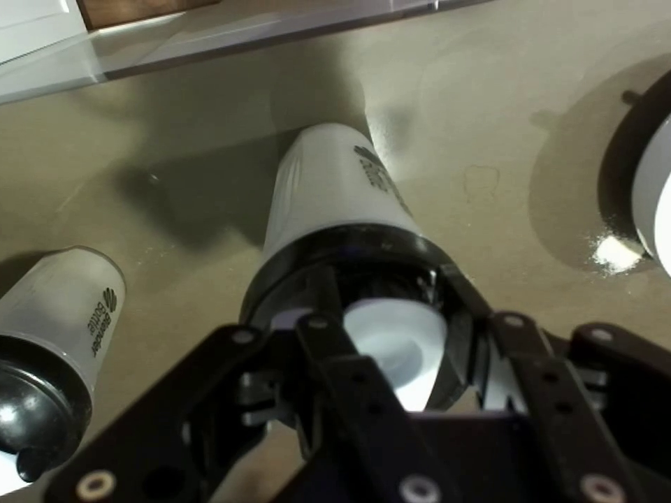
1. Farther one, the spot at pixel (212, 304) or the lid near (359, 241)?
the spot at pixel (212, 304)
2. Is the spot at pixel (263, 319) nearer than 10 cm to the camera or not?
no
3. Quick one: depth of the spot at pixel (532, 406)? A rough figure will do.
9 cm
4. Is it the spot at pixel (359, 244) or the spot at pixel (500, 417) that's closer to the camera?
the spot at pixel (500, 417)
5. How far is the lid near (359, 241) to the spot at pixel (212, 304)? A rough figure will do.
29 cm
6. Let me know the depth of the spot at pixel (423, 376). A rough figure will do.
16 cm
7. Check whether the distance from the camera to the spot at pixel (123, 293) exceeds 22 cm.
yes
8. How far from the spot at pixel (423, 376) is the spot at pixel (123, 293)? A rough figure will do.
31 cm
